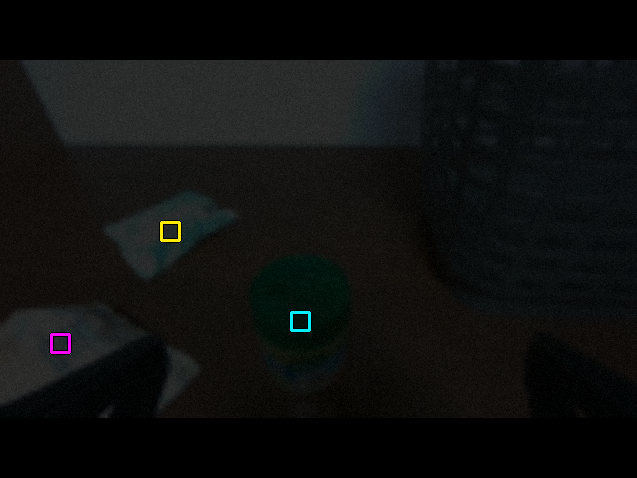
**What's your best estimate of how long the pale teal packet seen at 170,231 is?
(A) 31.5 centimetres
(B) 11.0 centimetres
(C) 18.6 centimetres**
B

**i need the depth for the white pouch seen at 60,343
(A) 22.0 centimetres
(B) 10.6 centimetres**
A

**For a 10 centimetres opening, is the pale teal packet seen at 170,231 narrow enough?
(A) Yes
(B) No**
A

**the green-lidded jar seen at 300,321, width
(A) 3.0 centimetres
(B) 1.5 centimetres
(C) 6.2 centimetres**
C

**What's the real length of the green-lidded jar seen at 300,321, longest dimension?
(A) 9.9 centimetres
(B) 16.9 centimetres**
A

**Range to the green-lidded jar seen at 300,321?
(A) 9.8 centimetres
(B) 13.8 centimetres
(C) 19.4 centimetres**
C

